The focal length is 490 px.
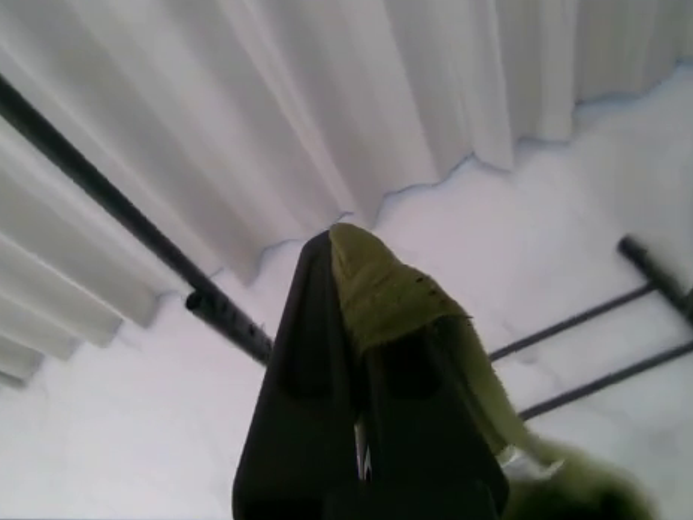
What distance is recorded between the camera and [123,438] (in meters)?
1.33

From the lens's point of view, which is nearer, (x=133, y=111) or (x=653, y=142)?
(x=133, y=111)

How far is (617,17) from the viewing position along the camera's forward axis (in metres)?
1.19

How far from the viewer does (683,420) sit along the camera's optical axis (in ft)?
3.24

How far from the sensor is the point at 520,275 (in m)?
1.24

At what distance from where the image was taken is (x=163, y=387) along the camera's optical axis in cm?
137.8

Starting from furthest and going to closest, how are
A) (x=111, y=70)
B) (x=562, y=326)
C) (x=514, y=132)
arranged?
(x=514, y=132)
(x=562, y=326)
(x=111, y=70)

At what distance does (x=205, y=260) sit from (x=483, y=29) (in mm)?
953

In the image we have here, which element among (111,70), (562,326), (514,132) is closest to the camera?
(111,70)

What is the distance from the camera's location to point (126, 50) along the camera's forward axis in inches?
35.48

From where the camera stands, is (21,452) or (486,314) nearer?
(486,314)

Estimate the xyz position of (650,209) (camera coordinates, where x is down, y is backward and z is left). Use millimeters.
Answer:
(-120, -1223, -725)

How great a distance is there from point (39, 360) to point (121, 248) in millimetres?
613

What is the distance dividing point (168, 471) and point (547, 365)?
986mm

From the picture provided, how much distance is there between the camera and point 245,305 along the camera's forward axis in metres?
1.43

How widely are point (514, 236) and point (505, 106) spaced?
1.073 ft

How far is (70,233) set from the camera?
4.063 feet

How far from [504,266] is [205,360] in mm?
864

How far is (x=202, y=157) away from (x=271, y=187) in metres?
0.20

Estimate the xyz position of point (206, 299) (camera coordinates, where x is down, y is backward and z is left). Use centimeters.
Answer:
(4.6, -55.1, 16.3)

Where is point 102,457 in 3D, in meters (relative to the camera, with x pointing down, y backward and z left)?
(0.573, -1.322, 0.703)

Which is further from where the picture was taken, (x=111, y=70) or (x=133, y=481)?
(x=133, y=481)

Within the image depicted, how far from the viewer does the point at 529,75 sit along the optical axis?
1.22 metres
